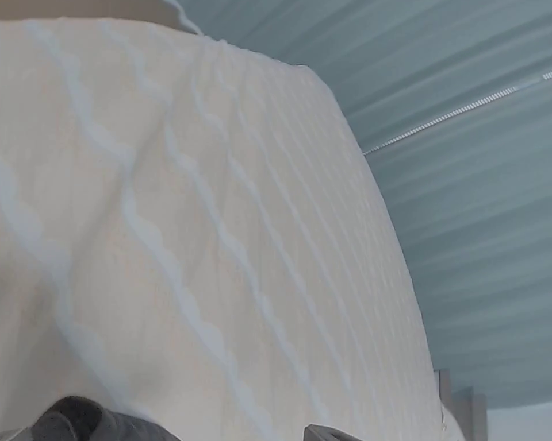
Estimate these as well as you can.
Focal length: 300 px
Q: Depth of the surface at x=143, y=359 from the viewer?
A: 14.5cm
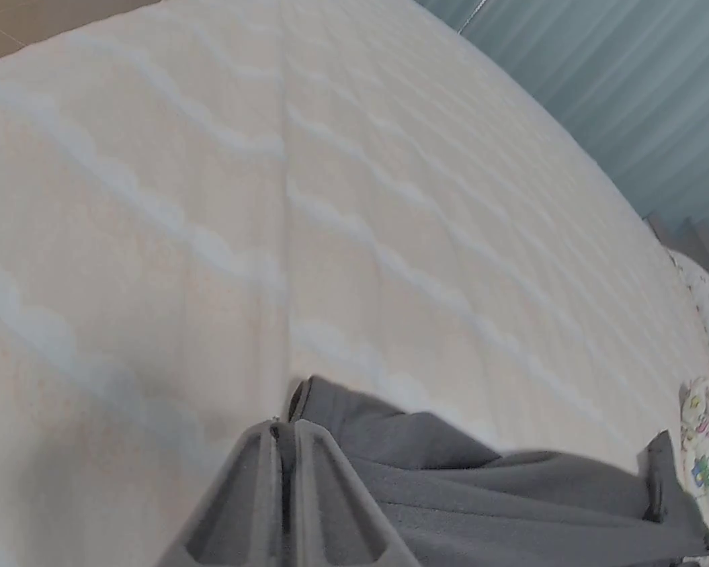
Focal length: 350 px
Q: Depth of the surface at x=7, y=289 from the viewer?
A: 9.0cm
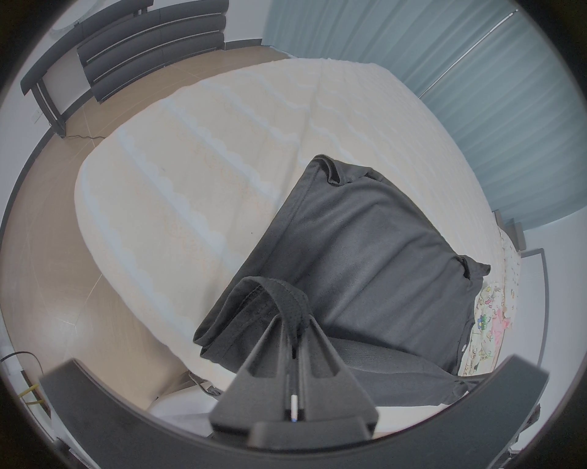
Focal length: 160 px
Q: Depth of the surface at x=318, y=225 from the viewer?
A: 16.6cm
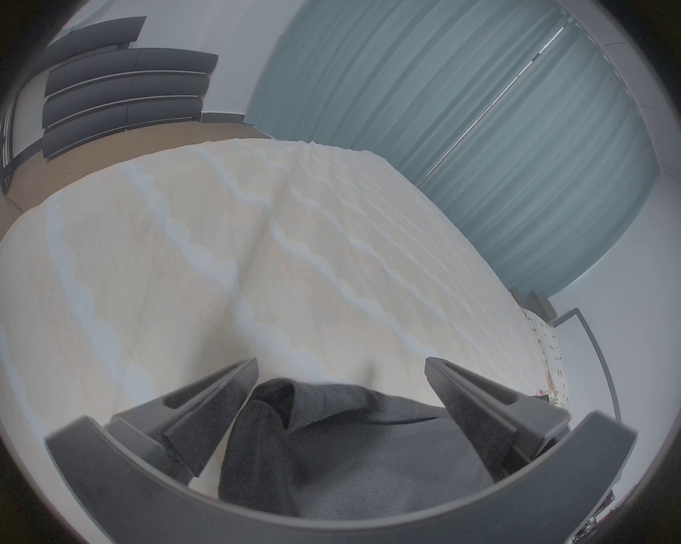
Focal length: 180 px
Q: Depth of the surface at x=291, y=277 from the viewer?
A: 14.0cm
